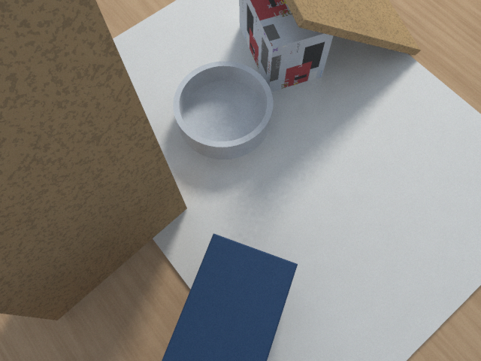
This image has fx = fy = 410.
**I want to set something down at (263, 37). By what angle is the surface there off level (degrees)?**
Approx. 89°.

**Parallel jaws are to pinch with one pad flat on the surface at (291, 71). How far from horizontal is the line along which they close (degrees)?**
Approx. 0°.

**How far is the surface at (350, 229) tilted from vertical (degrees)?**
Approx. 90°.

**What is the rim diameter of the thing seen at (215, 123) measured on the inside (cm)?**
Approx. 6.6 cm.

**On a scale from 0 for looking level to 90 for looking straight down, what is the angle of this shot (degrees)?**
Approx. 68°.

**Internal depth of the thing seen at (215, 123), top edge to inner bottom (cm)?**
Approx. 1.9 cm.

